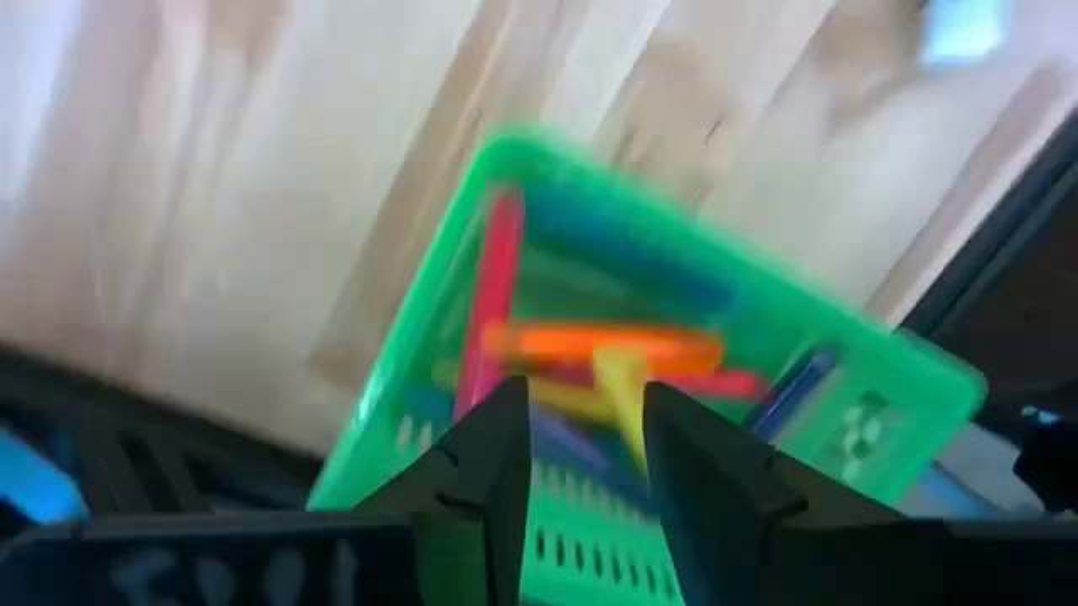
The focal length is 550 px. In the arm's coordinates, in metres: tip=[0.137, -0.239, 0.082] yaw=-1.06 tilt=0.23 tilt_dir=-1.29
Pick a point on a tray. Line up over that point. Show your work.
Tray: at (421, 320)
Going straight down, the gripper lands at: (554, 331)
Gap right in the picture ~ -0.032 m
Gap up in the picture ~ 0.014 m
Picture right, in the arm's axes = (cos(yaw), sin(yaw)) = (cos(-1.06), sin(-1.06)) = (0.489, -0.872)
Picture up, in the arm's axes = (-sin(yaw), cos(yaw)) = (0.872, 0.489)
Move = gap right * picture right + gap up * picture up = -0.032 * (0.489, -0.872) + 0.014 * (0.872, 0.489) = (-0.003, 0.035) m
Goal = tip + move = (0.137, -0.239) + (-0.003, 0.035) = (0.134, -0.204) m
Distance to move = sqrt((-0.003)**2 + 0.035**2) = 0.035 m
Lined up before the move (within 0.02 m)? 0.035 >= 0.02, so no
